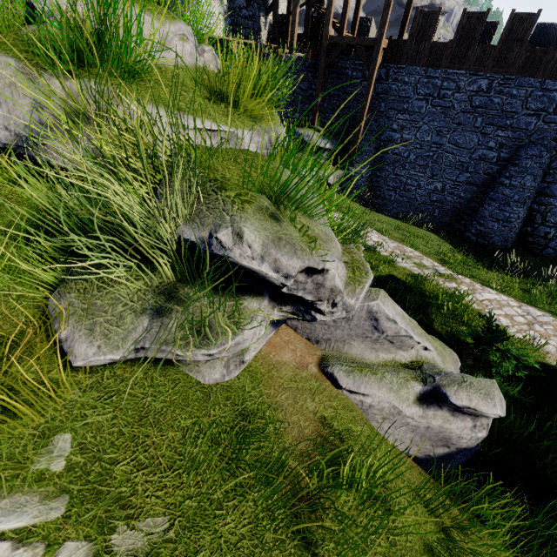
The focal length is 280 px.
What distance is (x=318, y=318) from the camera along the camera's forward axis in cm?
222

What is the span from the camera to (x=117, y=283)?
194 centimetres

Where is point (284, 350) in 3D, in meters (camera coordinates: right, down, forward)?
(0.06, 0.74, 2.88)

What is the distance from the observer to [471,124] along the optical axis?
572 inches

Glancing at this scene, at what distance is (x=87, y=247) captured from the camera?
239cm

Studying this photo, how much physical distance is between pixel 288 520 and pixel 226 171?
2.50 m

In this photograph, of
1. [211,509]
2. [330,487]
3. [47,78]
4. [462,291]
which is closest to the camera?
[211,509]

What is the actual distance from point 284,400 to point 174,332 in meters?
1.17

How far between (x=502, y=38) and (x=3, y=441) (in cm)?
1969

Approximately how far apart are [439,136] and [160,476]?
62.8 ft

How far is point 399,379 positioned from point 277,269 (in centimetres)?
210

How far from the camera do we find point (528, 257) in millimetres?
14820

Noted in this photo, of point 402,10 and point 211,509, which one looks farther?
point 402,10

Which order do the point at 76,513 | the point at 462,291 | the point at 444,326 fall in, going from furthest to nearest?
the point at 462,291
the point at 444,326
the point at 76,513

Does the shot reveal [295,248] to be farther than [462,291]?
No

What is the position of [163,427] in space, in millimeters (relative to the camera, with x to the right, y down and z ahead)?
(-757, 980, 1829)

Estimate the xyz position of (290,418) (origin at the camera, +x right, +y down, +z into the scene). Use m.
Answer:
(0.10, 1.14, 2.27)

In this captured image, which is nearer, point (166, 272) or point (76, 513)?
point (76, 513)

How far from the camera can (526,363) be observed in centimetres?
547

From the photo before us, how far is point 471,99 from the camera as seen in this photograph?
1405 centimetres

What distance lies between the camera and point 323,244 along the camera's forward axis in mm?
2152

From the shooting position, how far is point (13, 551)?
1.14 metres

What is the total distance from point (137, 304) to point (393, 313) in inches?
97.9
